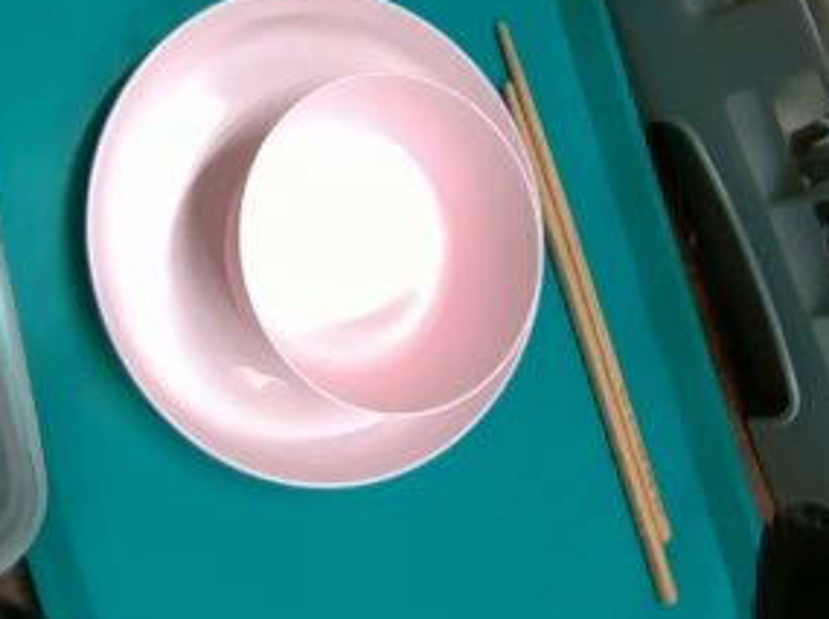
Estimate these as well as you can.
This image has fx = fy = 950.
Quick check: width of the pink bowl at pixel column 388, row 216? I'd estimate 11.5 centimetres.
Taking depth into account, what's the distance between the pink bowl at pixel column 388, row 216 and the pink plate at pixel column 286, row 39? About 8.0 centimetres apart.
